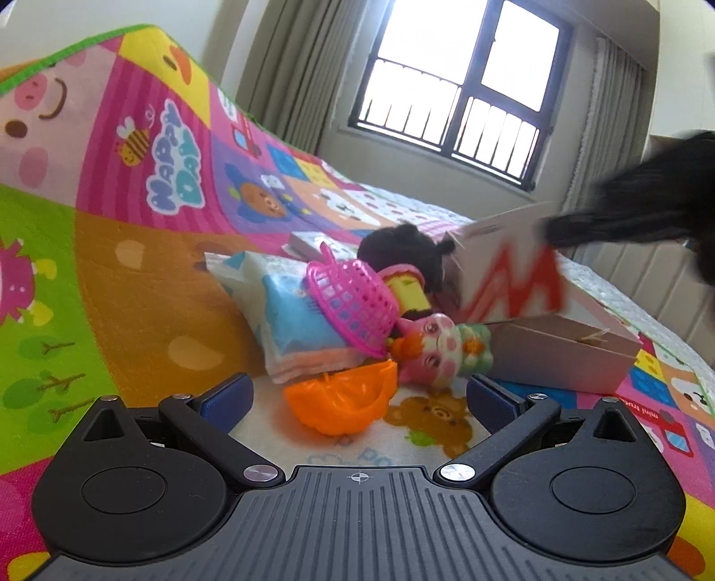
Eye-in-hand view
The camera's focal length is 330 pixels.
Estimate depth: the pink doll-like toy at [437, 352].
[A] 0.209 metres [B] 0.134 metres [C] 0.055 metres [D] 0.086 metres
[A] 0.209 metres
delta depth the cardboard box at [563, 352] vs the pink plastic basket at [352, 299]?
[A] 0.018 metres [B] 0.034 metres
[B] 0.034 metres
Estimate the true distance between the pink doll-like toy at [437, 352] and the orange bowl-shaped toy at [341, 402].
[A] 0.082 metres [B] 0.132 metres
[A] 0.082 metres
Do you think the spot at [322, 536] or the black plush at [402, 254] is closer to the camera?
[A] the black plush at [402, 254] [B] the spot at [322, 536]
[B] the spot at [322, 536]
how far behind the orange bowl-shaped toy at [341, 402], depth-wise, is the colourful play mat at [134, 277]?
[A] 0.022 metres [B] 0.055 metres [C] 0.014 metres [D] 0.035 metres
[B] 0.055 metres
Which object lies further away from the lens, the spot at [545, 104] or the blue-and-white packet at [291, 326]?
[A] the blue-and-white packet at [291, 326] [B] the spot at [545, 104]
[B] the spot at [545, 104]
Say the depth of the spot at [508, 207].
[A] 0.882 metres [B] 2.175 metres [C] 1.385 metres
[B] 2.175 metres
